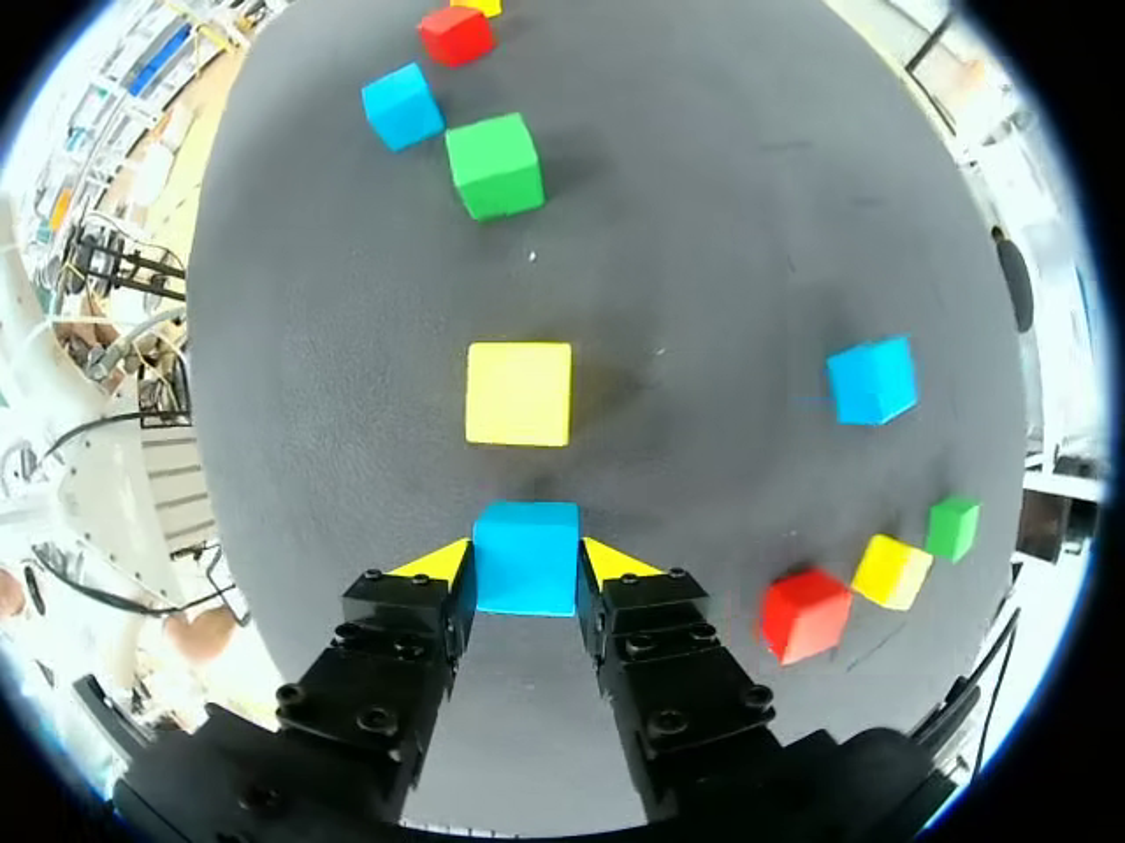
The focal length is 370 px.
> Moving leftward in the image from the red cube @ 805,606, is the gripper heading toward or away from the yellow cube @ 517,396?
toward
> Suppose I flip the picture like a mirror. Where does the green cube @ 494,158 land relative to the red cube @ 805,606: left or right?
right
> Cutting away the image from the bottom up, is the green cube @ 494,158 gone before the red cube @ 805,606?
no
